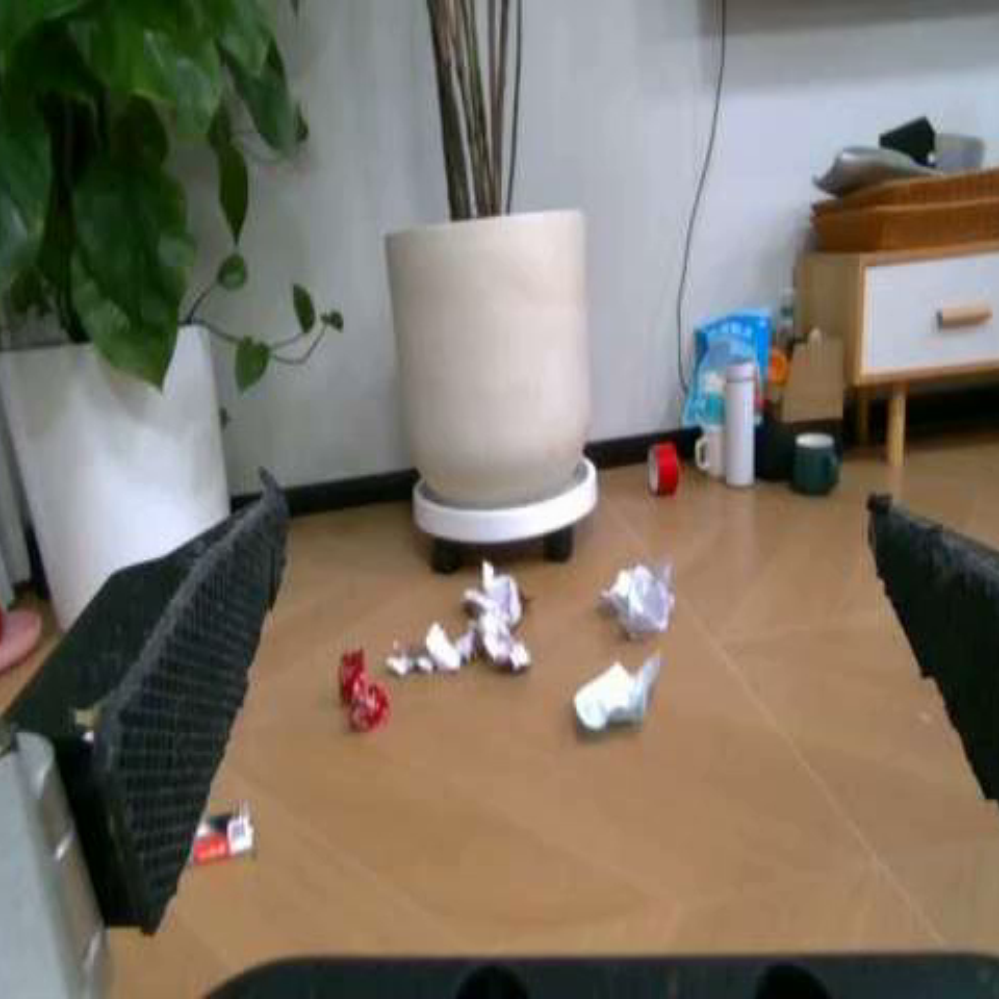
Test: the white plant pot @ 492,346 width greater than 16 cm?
yep

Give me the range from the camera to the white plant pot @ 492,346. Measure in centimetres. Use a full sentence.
The estimated depth of the white plant pot @ 492,346 from the camera is 119.6 cm.

